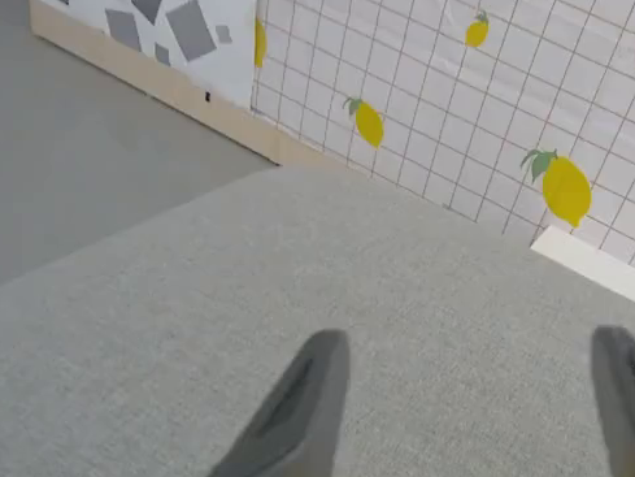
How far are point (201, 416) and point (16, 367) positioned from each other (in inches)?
3.19

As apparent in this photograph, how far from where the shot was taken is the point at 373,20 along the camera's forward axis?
37.88 inches

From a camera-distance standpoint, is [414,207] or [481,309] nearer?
[481,309]

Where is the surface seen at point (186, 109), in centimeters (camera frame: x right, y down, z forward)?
(-23.4, -23.4, 126.0)

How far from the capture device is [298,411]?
89 mm

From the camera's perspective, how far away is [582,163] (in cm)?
84.7

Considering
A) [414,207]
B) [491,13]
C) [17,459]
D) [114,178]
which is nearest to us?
[17,459]

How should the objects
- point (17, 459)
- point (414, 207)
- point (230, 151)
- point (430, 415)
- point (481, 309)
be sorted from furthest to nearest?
1. point (230, 151)
2. point (414, 207)
3. point (481, 309)
4. point (430, 415)
5. point (17, 459)

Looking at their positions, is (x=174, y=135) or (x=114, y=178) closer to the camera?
(x=114, y=178)

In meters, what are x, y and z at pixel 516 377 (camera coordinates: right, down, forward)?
(0.099, 0.069, 0.304)

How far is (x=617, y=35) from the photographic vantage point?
2.515 feet

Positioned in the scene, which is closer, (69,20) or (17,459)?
(17,459)

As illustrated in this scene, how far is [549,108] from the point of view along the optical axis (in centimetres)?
84.9

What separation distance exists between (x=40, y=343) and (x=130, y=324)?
1.46 inches

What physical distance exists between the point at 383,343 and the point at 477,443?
0.241 feet

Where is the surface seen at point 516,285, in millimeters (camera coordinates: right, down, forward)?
(122, 28, 380)

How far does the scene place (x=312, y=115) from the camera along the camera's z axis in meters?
1.093

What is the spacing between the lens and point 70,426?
260mm

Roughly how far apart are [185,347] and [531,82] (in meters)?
0.704

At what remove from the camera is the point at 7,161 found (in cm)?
109.5

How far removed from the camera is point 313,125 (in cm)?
109.9

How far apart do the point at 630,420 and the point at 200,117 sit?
1225 millimetres

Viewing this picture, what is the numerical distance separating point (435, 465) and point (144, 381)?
12.8cm
